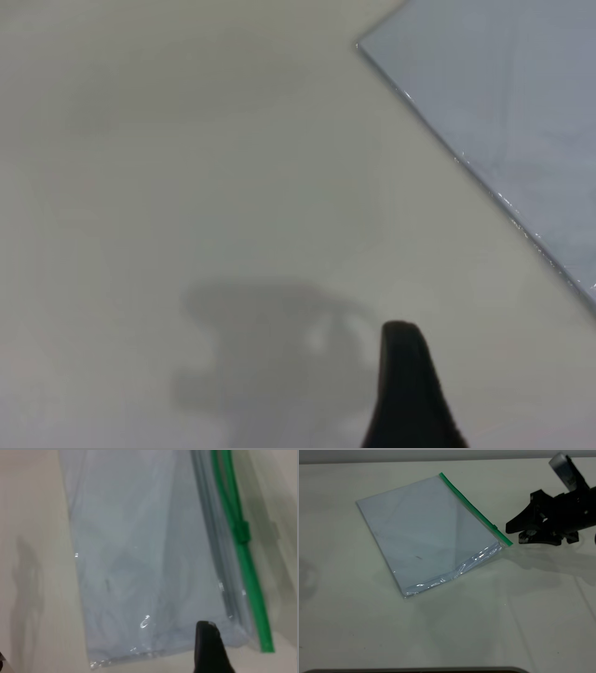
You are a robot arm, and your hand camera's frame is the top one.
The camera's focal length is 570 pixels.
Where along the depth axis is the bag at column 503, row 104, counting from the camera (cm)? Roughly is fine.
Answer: 45 cm
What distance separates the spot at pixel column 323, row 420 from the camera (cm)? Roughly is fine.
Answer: 41 cm
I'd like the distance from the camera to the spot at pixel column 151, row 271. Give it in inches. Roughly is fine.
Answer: 17 in
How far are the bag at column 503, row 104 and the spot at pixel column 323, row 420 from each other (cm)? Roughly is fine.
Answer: 28 cm
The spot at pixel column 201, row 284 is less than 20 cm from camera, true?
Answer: No
